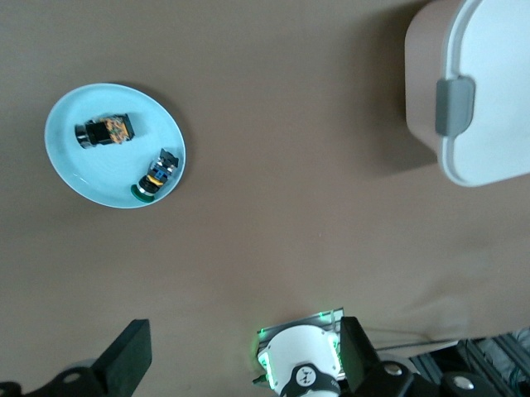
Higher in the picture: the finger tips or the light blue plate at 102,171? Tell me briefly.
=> In the picture, the light blue plate at 102,171 appears higher than the finger tips.
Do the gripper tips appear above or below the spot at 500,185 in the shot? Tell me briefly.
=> The gripper tips appear below the spot at 500,185 in the shot.
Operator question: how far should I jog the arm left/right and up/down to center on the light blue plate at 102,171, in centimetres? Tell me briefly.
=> Approximately 23.8 cm to the left and 8.0 cm up.
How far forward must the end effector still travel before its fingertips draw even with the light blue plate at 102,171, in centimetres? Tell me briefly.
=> Estimated 32.3 cm.
